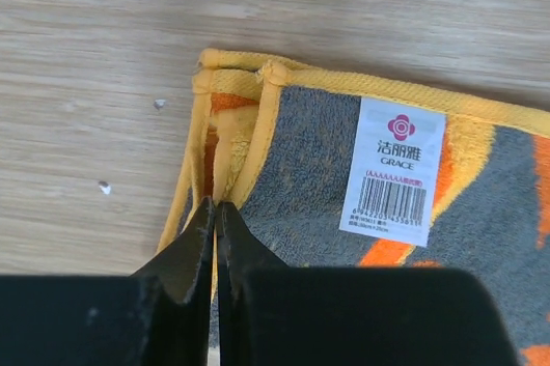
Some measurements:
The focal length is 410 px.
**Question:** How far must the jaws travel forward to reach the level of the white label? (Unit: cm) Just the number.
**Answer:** 1.5

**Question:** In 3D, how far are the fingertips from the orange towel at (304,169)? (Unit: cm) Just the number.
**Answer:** 3.9

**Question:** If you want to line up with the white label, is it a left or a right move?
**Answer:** right

